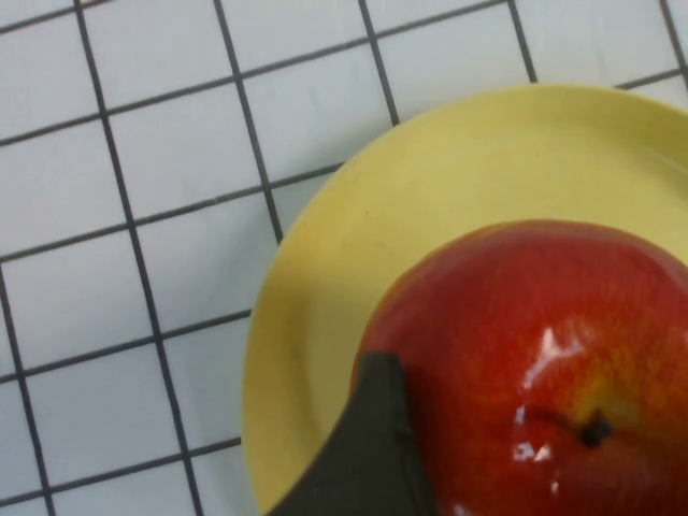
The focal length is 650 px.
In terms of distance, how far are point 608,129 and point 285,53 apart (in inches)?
4.43

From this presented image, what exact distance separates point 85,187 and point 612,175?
0.181 meters

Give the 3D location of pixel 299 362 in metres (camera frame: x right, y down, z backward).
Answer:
(-0.014, 0.032, -0.217)

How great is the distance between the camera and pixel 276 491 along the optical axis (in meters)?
0.202

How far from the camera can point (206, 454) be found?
0.220 m

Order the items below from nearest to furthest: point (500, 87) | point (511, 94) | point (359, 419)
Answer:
1. point (359, 419)
2. point (511, 94)
3. point (500, 87)

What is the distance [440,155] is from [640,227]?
2.70 inches

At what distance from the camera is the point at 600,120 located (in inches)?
8.23

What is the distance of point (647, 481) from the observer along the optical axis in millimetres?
90

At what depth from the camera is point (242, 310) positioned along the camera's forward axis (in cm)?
22.4

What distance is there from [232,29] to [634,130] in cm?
14.1

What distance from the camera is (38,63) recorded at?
0.784 feet

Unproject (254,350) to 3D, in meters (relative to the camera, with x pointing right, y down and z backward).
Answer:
(-0.027, 0.027, -0.205)

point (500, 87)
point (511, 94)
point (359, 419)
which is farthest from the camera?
point (500, 87)

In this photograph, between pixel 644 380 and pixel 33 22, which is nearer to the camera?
pixel 644 380

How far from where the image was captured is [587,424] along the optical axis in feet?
0.300

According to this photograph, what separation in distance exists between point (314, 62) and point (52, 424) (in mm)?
155

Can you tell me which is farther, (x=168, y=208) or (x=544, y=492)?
(x=168, y=208)

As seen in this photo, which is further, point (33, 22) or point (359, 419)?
point (33, 22)

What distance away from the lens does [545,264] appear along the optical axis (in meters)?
0.098

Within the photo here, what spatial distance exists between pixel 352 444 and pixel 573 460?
34 millimetres

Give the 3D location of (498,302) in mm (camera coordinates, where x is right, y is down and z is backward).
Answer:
(23, 5, -95)

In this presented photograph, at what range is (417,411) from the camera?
90 mm
